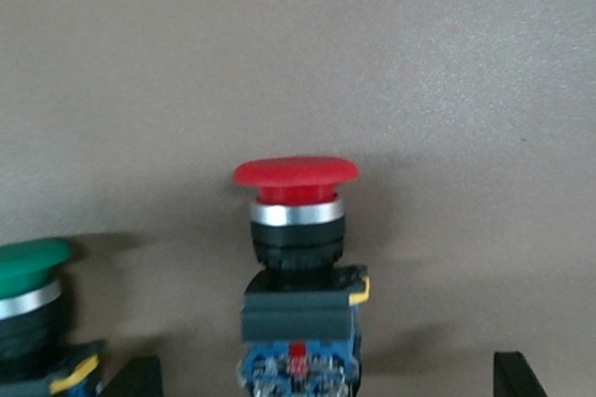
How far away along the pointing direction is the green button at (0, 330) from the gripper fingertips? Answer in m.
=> 0.012 m.
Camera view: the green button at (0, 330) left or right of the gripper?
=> Left.
